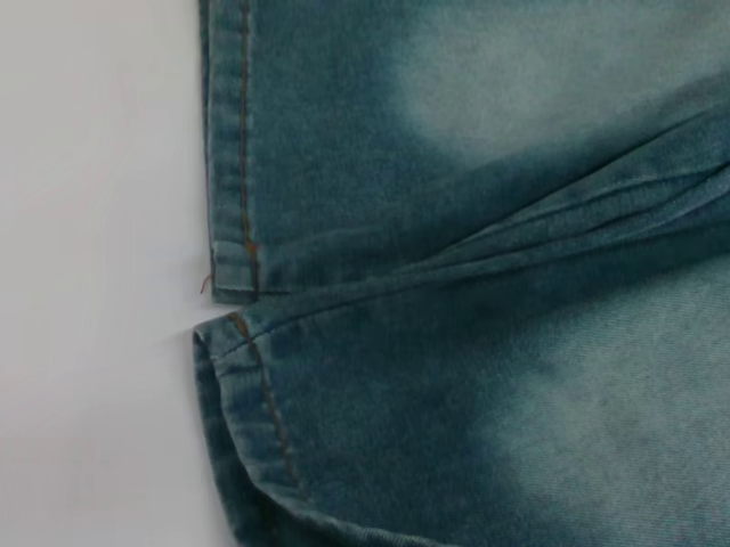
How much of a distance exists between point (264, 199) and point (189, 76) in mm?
71

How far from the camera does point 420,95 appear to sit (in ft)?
0.98

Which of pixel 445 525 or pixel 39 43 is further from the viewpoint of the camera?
pixel 39 43

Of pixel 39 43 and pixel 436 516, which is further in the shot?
pixel 39 43

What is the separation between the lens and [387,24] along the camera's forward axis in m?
0.31

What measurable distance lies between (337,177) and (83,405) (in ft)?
0.42

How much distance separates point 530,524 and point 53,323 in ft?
0.61

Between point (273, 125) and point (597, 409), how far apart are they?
0.561ft

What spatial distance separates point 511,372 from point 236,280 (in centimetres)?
10.8

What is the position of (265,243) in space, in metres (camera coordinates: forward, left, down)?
(0.273, 0.036, -0.013)

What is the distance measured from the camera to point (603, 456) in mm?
232

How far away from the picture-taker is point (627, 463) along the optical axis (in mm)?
230

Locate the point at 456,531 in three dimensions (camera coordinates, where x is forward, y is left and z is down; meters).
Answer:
(0.223, -0.032, 0.082)

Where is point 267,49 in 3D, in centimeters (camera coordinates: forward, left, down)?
(31.2, 4.0, -10.2)

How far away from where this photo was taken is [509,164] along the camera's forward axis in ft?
0.91

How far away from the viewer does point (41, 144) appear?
29.4 cm

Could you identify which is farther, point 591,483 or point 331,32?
point 331,32

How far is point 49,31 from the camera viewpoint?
0.32 meters

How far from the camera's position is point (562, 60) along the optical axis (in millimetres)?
305

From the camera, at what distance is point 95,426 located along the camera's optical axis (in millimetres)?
250

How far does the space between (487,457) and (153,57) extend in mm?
221
